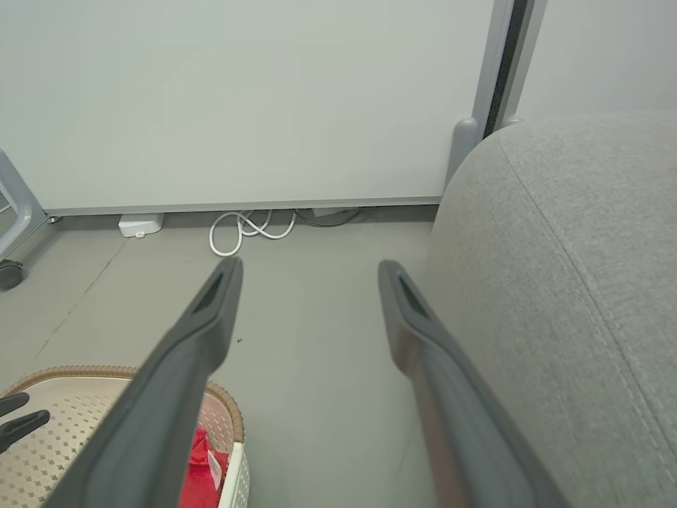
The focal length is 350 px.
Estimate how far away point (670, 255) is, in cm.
17.4
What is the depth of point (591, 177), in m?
0.238
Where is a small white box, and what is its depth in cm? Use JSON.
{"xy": [142, 225], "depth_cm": 80.8}
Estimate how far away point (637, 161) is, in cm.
23.8
